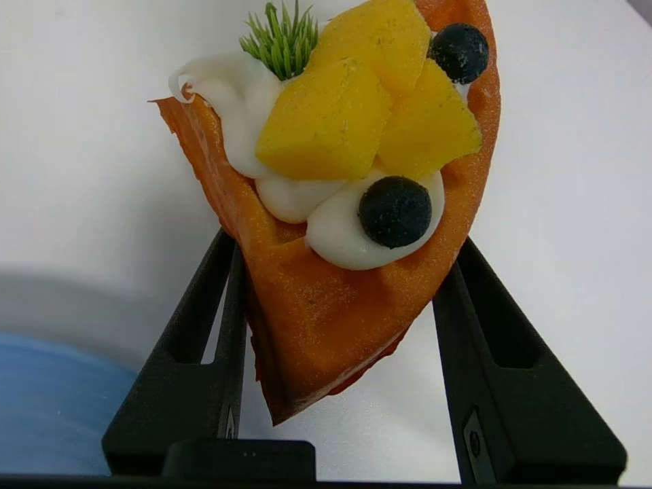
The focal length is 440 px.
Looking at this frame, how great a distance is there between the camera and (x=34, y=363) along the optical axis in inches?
5.63

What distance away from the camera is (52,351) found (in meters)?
0.145

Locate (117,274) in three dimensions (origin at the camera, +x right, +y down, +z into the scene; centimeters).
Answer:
(-7.8, 1.1, 15.7)

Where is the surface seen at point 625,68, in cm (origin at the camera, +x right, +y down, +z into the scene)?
(15.3, -9.0, 23.5)

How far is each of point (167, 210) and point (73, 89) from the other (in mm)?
58

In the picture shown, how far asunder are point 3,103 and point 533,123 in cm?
22.7

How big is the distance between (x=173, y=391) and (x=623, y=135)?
0.249 meters

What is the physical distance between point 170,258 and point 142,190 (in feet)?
0.093

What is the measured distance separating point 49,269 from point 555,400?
6.19 inches

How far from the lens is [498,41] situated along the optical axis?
21.5 cm

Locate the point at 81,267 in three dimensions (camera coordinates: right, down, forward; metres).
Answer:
(-0.089, 0.008, 0.153)

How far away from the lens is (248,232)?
96 mm

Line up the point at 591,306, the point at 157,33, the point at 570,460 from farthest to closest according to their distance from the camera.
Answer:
the point at 591,306, the point at 157,33, the point at 570,460

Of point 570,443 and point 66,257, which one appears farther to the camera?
point 66,257

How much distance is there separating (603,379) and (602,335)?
21 millimetres

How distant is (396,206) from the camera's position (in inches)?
3.17

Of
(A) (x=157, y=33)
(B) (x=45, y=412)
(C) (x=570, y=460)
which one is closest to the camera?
(C) (x=570, y=460)

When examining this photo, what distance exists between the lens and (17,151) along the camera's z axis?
152 mm

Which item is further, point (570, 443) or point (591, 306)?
point (591, 306)

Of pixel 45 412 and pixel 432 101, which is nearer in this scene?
pixel 432 101

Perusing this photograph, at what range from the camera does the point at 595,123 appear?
227mm

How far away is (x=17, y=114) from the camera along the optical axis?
0.502 ft

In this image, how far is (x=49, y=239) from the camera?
0.496 feet
